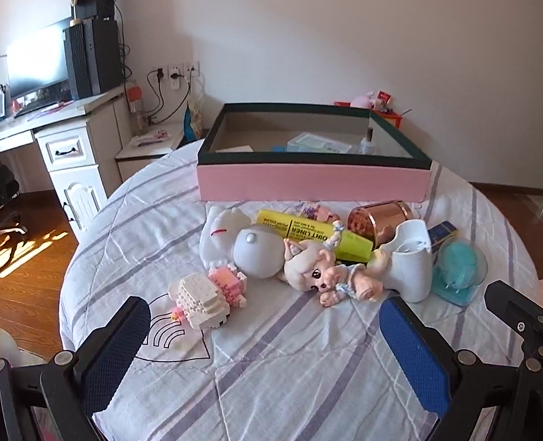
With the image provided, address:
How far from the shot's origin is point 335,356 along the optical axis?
0.546 feet

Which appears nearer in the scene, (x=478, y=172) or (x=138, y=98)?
(x=138, y=98)

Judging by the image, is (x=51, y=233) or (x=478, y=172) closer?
(x=51, y=233)

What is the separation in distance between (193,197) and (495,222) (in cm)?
40.4

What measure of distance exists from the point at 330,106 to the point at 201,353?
46.0 centimetres

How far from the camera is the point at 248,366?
160 millimetres

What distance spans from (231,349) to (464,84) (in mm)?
2034

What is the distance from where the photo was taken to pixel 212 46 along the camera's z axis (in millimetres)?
1196

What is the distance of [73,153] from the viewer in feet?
2.969

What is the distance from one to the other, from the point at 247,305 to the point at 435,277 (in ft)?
0.541

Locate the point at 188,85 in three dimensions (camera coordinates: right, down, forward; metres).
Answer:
(-0.432, -0.711, 1.292)

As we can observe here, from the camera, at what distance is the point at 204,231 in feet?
0.710

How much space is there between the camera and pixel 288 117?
48.7 cm

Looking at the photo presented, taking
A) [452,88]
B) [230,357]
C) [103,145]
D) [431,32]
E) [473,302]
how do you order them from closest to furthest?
[230,357]
[473,302]
[103,145]
[431,32]
[452,88]

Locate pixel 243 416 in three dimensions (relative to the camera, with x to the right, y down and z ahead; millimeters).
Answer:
(-16, 115, 132)

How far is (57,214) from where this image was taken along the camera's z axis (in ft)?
4.727

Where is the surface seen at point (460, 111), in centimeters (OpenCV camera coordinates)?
(130.4, -73.9, 146.3)

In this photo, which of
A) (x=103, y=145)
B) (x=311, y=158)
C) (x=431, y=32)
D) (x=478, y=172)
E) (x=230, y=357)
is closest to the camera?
(x=230, y=357)

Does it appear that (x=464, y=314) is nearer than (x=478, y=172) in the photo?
Yes

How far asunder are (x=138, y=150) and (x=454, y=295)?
1284 mm

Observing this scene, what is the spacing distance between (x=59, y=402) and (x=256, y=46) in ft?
4.945

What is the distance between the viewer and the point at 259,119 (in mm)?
487

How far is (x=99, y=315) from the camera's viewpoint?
180 millimetres
